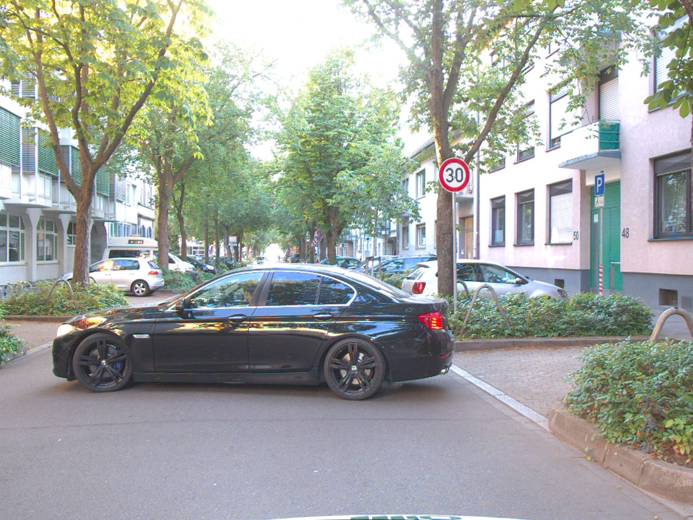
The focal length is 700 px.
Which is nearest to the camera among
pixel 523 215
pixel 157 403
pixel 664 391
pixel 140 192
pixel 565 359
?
pixel 664 391

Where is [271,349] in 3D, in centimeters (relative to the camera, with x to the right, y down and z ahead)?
(-82, 93, 774)

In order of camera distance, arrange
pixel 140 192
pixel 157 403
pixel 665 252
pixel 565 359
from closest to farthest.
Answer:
pixel 157 403 < pixel 565 359 < pixel 665 252 < pixel 140 192

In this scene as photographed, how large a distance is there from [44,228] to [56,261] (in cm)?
230

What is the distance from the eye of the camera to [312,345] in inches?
302

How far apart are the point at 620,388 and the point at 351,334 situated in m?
2.85

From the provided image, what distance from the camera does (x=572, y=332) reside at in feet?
40.5

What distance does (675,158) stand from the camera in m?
16.0

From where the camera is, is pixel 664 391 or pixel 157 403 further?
pixel 157 403

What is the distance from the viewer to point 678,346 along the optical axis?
18.7ft

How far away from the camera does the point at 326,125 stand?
35690 mm

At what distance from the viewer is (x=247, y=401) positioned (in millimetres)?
7480

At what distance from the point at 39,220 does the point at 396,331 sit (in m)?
28.8

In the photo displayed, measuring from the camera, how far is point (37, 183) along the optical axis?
93.1ft

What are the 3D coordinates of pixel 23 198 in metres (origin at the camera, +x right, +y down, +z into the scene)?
(-12.02, -2.20, 26.46)

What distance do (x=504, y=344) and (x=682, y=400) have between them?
6.74m

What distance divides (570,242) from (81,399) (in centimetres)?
1719

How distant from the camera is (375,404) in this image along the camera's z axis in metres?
7.48

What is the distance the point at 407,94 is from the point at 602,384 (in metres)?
9.58

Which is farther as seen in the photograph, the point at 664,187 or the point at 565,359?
the point at 664,187

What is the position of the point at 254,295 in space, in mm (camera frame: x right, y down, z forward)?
(-1092, 402, 8302)

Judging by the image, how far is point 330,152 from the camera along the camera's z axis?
116ft

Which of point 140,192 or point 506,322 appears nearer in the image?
point 506,322
